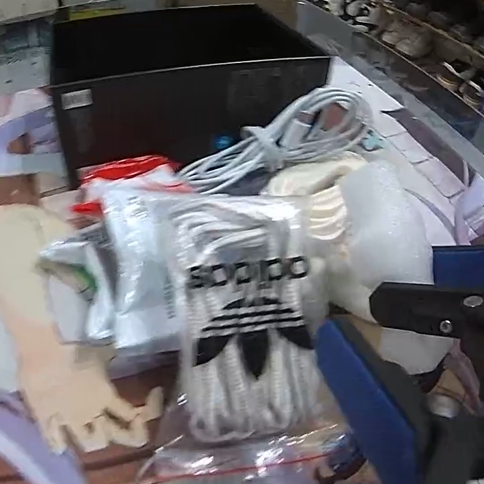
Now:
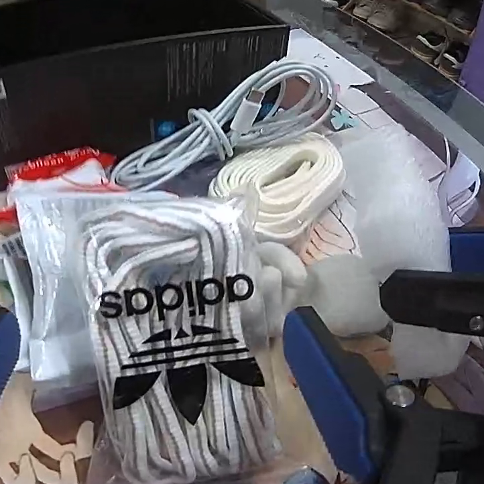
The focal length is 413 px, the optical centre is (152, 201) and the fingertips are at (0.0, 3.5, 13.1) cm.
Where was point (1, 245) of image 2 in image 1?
[81, 235]
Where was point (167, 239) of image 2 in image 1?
[242, 227]
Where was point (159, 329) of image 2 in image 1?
[233, 299]
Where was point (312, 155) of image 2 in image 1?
[348, 170]
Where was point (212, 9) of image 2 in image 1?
[262, 36]
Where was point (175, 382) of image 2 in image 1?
[243, 345]
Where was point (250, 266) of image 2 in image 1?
[306, 252]
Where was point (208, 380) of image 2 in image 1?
[270, 343]
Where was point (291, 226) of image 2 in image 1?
[331, 230]
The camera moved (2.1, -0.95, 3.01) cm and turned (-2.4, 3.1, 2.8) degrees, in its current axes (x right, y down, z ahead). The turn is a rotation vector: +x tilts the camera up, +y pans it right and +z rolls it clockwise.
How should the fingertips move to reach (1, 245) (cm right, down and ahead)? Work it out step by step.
Match in image 1: (81, 235)
Lens distortion: too large to triangulate
Depth by eye ≈ 17.6 cm
Right of the camera ≈ -6.8 cm
Down from the camera ≈ 2.0 cm
Offset = (right, down, depth) - fingertips = (-6.8, 2.0, 17.6) - (0.0, 3.5, 13.1) = (-6.8, -1.5, 4.5) cm
If I closed now, would that point be between the fingertips? no
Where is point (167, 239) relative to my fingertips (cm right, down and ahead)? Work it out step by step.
Match in image 1: (242, 227)
Lens distortion: small
Without the rotation = (242, 227) rotated by (2.4, -3.1, -2.8) degrees = (219, 206)
Disparity in x = 219 - 167 = 52 px
Pixels from centre = 219 - 152 = 67 px
Depth = (focal length * move right - pixels from centre * move ahead) / disparity = (413 * 2.1 - 67 * 3.01) / 52 = (867.3 - 201.67) / 52 = 665.63 / 52 = 12.8 cm
Right of the camera = (x - centre x) * depth / focal length = (167 - 152) * 12.8 / 413 = 0.5 cm
Down from the camera = (y - centre y) * depth / focal length = (239 - 201) * 12.8 / 413 = 1.2 cm
Offset = (right, down, depth) - fingertips = (0.5, 1.2, 12.8) - (0.0, 3.5, 13.1) = (0.5, -2.3, -0.3) cm
If I closed now, would that point be between the fingertips? no
